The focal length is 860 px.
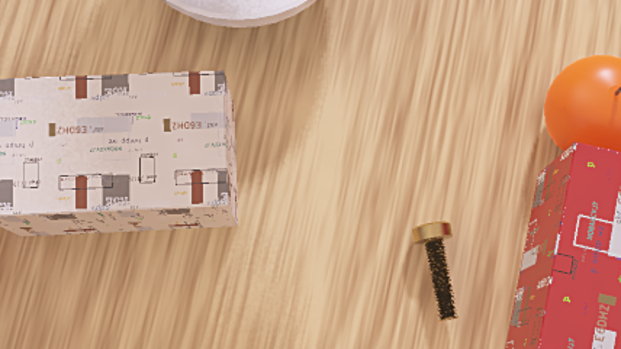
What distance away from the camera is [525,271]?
47.9 cm

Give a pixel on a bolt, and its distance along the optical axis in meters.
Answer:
(438, 264), 0.481 meters

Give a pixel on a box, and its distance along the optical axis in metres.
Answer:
(605,270), 0.422 metres

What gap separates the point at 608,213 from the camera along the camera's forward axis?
42.8cm

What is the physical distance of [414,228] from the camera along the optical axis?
0.49 meters

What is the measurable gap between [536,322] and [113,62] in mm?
291

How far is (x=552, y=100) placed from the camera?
1.581ft

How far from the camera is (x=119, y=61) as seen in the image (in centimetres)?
52.7

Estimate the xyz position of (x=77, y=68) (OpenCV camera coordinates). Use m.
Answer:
(-0.139, -0.063, 0.526)

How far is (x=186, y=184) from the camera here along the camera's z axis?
444 mm

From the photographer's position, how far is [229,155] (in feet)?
1.54

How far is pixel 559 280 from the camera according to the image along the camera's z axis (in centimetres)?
42.1

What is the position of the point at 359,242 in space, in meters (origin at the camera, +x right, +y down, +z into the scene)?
(0.029, 0.040, 0.501)
